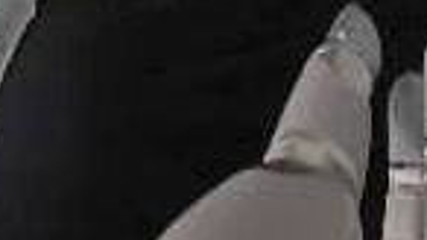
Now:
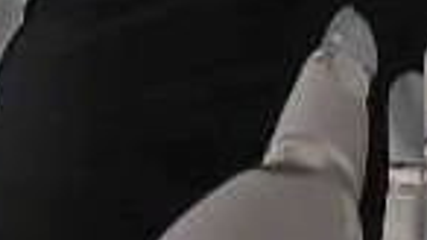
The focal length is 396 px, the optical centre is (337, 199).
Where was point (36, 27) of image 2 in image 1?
[48, 20]
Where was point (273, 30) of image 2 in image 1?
[286, 13]
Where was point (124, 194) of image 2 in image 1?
[138, 184]
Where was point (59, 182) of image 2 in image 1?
[74, 174]
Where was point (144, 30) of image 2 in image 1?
[156, 18]
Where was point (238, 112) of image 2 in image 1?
[252, 98]
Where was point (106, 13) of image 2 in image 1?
[117, 2]
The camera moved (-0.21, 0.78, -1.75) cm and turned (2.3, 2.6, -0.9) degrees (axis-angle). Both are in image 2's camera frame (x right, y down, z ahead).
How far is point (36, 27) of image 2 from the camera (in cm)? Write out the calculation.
Same point in image 1: (48, 20)
Lens distortion: too large to triangulate
Estimated depth ≈ 119.8 cm
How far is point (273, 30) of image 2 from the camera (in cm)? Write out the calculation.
Same point in image 1: (286, 13)
Lens distortion: too large to triangulate
Estimated depth ≈ 92.6 cm
